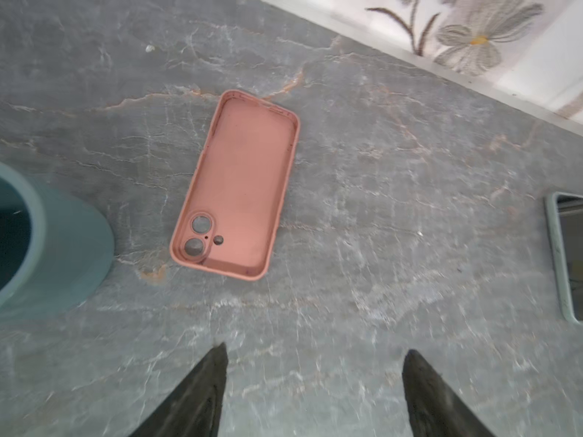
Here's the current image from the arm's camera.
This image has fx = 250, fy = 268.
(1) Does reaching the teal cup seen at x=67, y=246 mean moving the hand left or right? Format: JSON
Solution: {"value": "left"}
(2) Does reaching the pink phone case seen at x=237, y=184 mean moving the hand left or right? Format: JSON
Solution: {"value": "left"}
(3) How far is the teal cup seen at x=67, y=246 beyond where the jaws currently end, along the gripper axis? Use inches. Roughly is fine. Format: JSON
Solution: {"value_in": 2}
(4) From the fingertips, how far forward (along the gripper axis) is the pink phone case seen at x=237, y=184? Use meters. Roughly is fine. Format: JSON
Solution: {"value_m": 0.14}
